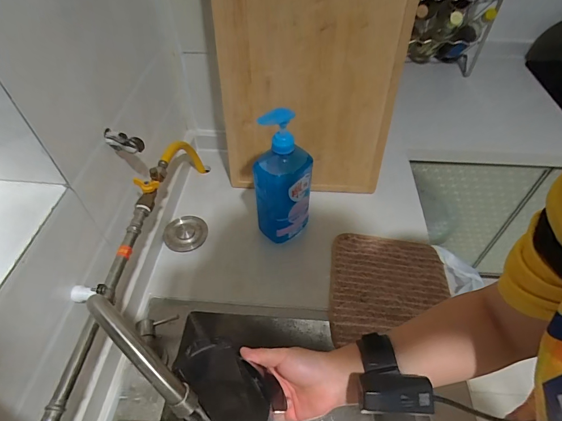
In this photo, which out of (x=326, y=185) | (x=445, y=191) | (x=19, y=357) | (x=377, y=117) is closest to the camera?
(x=19, y=357)

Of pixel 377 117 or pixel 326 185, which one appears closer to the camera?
pixel 377 117

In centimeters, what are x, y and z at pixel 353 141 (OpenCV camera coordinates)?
(14.2, -13.5, 65.9)

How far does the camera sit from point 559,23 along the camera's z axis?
103.6cm

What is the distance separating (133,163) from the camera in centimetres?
55.8

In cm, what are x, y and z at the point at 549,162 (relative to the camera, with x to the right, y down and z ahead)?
(68.5, -12.2, 86.5)

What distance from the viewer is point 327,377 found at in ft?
1.206

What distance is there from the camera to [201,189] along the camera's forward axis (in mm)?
742

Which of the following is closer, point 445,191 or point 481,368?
point 481,368

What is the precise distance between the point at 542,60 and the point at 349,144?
824 millimetres

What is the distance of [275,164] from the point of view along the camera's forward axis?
0.536m

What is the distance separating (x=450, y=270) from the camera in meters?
1.105

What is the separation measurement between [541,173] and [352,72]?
2.156 ft

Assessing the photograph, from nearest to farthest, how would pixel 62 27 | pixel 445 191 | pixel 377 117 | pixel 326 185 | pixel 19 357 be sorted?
1. pixel 19 357
2. pixel 62 27
3. pixel 377 117
4. pixel 326 185
5. pixel 445 191

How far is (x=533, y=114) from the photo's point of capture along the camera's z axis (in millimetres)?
936

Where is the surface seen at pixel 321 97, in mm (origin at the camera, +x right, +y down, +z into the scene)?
(73, -205, 614)

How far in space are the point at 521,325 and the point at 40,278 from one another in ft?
1.745

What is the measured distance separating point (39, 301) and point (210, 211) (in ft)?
1.230

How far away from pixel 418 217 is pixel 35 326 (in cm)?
86.9

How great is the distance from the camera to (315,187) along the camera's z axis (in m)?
0.736

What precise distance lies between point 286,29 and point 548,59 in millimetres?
945

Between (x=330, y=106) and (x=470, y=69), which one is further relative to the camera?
(x=470, y=69)

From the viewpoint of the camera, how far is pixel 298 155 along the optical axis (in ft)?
1.799
